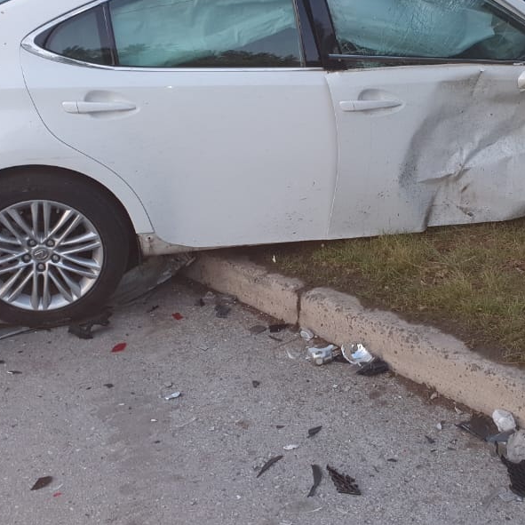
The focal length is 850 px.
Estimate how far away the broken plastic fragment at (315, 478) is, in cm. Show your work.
Edge pixels: (317, 464), (312, 497)
True size ≈ 11.4 cm
Size in pixels = sqrt((317 - 312)^2 + (497 - 464)^2) = 33 px
Depth = focal length * true size / size in pixels = 850 * 11.4 / 33 = 293.6 cm
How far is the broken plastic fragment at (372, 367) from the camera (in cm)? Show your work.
Edge pixels: (356, 374), (387, 363)
True size ≈ 13.7 cm
Size in pixels = sqrt((387 - 356)^2 + (374 - 363)^2) = 33 px
Depth = focal length * true size / size in pixels = 850 * 13.7 / 33 = 352.9 cm
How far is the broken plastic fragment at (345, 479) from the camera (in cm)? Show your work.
Edge pixels: (325, 466), (361, 494)
True size ≈ 15.3 cm
Size in pixels = sqrt((361 - 325)^2 + (494 - 466)^2) = 46 px
Depth = focal length * true size / size in pixels = 850 * 15.3 / 46 = 282.7 cm
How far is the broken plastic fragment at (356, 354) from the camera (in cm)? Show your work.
Edge pixels: (341, 355), (373, 355)
True size ≈ 13.6 cm
Size in pixels = 373 - 341 = 32 px
Depth = focal length * true size / size in pixels = 850 * 13.6 / 32 = 361.2 cm
